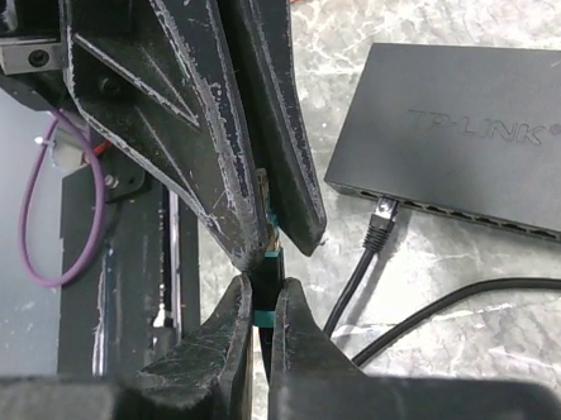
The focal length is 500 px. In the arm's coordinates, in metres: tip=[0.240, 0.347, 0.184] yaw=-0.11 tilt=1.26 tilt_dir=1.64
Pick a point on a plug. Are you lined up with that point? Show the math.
Plug: at (270, 262)
Going straight down, the gripper lands at: (418, 343)
Offset right in the picture ≈ 0.011 m, ignoring height (the point only appears left of the landing spot because of the viewpoint)
Offset up in the picture ≈ 0.002 m
Picture right, in the arm's axes = (cos(yaw), sin(yaw)) = (cos(-0.11), sin(-0.11)) = (0.994, -0.110)
Picture up, in the arm's axes = (-sin(yaw), cos(yaw)) = (0.110, 0.994)
Move = offset right · picture right + offset up · picture up = 0.011 · (0.994, -0.110) + 0.002 · (0.110, 0.994) = (0.011, 0.001) m
New position = tip + move = (0.240, 0.347) + (0.011, 0.001) = (0.251, 0.348) m
Distance to move = √(0.011² + 0.001²) = 0.011 m
Lined up (within 0.02 m)? 0.011 < 0.02, so yes
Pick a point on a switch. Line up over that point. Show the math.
Switch: at (491, 141)
Going straight down, the gripper lands at: (418, 343)
Offset right in the picture ≈ 0.057 m
Offset up in the picture ≈ 0.104 m
Picture right, in the arm's axes = (cos(yaw), sin(yaw)) = (cos(-0.11), sin(-0.11)) = (0.994, -0.110)
Picture up, in the arm's axes = (-sin(yaw), cos(yaw)) = (0.110, 0.994)
Move = offset right · picture right + offset up · picture up = 0.057 · (0.994, -0.110) + 0.104 · (0.110, 0.994) = (0.068, 0.097) m
New position = tip + move = (0.240, 0.347) + (0.068, 0.097) = (0.308, 0.444) m
Distance to move = √(0.068² + 0.097²) = 0.118 m
Lined up already (within 0.02 m)? 0.118 ≥ 0.02, so no
